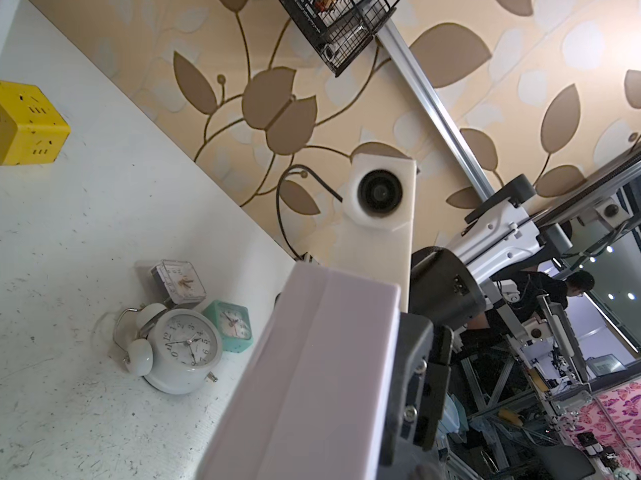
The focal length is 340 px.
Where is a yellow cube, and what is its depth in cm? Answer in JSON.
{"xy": [20, 132], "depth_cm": 34.8}
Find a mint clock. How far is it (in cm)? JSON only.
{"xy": [229, 315], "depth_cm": 48.4}
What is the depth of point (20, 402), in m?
0.279
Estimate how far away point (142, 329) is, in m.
0.371
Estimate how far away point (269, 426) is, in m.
0.063
